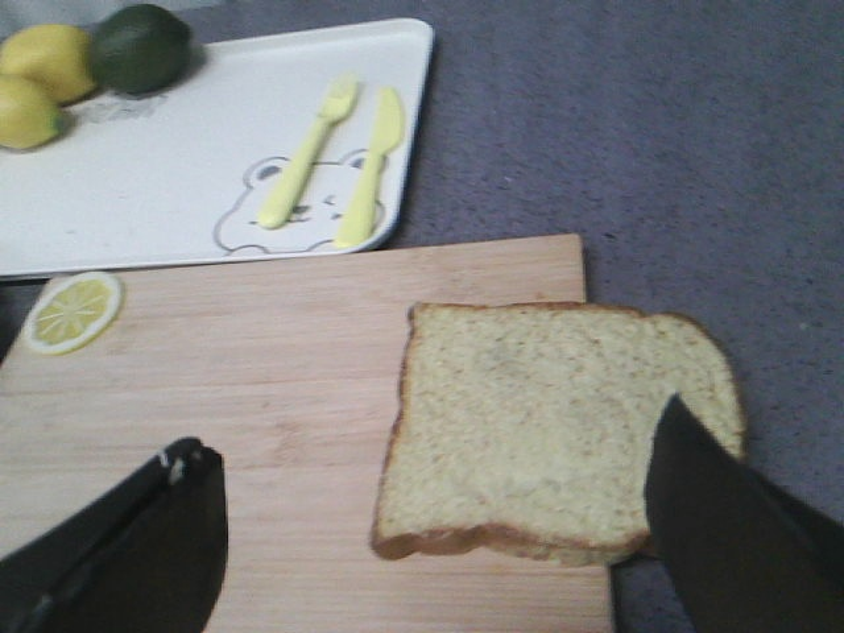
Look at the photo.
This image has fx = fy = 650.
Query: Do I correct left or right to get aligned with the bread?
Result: right
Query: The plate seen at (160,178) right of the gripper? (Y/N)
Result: N.
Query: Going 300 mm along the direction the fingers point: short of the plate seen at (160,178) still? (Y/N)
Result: Y.
